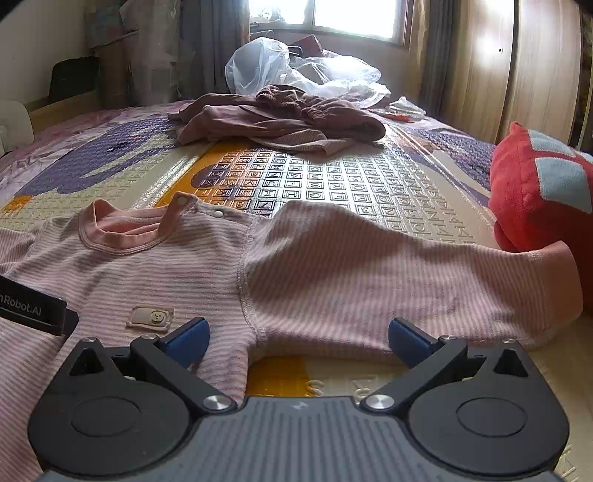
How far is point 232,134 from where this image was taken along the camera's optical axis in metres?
0.430

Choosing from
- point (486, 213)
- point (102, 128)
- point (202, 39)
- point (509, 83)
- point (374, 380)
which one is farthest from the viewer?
point (202, 39)

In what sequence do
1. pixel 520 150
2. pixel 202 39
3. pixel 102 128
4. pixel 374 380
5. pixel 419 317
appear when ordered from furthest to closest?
pixel 202 39
pixel 102 128
pixel 520 150
pixel 419 317
pixel 374 380

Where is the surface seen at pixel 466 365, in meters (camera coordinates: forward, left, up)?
(0.074, -0.054, -0.036)

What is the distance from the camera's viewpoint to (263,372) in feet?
0.444

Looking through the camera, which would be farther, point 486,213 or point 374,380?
point 486,213

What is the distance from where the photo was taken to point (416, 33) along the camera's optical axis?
1326mm

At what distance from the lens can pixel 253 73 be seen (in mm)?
976

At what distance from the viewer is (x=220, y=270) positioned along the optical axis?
0.186m

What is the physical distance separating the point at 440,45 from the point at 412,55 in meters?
0.227

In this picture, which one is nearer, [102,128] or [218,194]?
[218,194]

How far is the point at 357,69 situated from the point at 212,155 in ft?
3.865

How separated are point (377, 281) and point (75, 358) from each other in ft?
0.581

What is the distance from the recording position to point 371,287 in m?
0.183

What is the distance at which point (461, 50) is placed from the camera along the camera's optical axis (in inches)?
46.42

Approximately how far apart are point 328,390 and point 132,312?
132 mm

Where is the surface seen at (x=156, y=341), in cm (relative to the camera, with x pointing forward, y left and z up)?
(8.8, 5.2, -3.1)

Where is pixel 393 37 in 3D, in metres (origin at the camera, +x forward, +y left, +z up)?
(1.445, -0.672, 1.566)

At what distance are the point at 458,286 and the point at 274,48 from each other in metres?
1.204

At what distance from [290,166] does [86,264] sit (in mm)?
270

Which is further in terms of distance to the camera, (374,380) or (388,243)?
(388,243)

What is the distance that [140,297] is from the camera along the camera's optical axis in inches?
6.59

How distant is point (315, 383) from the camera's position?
0.132 meters
